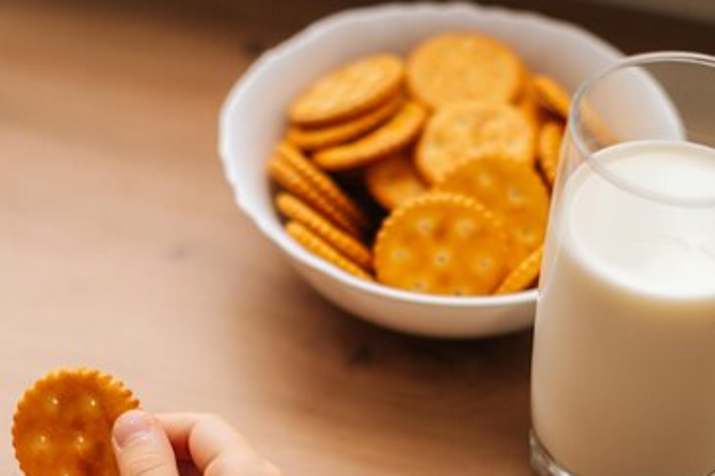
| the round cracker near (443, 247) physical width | 0.046 m |
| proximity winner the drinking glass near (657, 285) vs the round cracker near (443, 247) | The drinking glass |
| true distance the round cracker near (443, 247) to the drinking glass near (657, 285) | 0.111 m |
